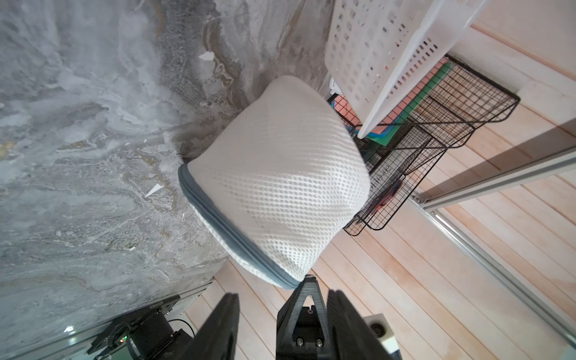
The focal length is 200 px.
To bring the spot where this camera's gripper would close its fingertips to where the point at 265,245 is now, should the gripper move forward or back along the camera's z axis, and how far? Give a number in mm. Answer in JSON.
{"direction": "forward", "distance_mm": 57}

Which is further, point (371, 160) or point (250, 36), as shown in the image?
point (371, 160)

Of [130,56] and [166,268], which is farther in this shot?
[166,268]

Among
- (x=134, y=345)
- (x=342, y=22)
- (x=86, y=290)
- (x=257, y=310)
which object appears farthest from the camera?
(x=257, y=310)

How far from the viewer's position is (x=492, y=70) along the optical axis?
1.207 feet

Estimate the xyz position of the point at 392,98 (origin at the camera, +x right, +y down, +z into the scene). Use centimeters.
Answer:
(15.3, -11.2, 28.1)

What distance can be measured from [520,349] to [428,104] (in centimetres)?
80.5

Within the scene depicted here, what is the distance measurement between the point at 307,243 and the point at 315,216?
2.2cm

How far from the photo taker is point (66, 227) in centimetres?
16.0

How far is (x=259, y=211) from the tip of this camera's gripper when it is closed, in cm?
6.9

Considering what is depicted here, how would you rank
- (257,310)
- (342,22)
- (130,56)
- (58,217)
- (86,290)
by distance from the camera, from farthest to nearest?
1. (257,310)
2. (86,290)
3. (342,22)
4. (58,217)
5. (130,56)

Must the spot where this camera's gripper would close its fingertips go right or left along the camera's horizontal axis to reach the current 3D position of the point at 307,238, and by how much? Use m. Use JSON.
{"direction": "right", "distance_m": 0.021}

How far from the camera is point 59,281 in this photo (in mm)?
192

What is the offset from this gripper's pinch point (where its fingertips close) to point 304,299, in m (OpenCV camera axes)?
(0.024, 0.067, 0.125)

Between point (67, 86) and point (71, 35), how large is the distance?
0.025m

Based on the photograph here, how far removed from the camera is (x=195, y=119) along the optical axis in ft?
0.602

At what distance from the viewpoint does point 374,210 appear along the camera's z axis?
54.0 centimetres

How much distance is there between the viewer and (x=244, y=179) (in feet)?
0.495

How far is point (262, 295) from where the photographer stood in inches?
28.06

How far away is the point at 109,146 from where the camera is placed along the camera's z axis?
14.3 centimetres

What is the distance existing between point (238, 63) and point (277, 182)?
0.106m

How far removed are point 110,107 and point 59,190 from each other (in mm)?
67

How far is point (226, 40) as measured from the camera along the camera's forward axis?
0.155 m

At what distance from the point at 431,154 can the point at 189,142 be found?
59.4 centimetres

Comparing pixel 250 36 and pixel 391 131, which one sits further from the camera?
pixel 391 131

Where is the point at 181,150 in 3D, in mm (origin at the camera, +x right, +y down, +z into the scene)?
(-98, -31, 195)

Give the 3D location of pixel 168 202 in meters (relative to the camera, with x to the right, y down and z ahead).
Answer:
(-0.133, 0.020, 0.235)
